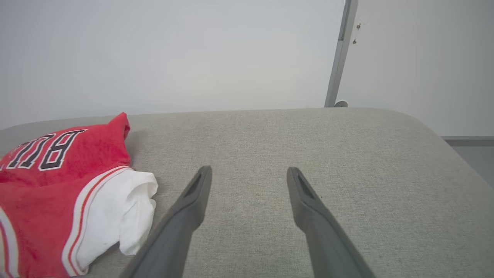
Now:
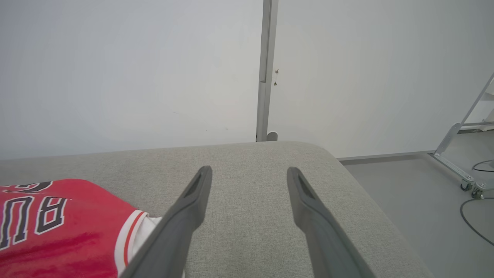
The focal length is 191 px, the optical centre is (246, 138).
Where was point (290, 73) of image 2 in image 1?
[375, 28]
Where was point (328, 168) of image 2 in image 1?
[429, 139]
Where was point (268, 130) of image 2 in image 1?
[338, 98]
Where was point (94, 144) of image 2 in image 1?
[166, 106]
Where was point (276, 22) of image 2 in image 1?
out of view
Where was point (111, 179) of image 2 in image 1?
[190, 134]
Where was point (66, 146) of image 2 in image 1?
[142, 108]
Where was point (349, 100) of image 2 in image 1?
[446, 65]
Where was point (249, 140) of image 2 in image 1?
[316, 108]
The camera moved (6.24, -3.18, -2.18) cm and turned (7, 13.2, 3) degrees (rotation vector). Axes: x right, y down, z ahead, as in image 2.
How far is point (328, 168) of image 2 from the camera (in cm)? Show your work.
Same point in image 1: (429, 139)
Lens distortion: too large to triangulate
Depth by eye ≈ 39.9 cm
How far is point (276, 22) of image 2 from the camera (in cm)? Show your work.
Same point in image 1: out of view, so can't triangulate
Depth by eye ≈ 53.6 cm
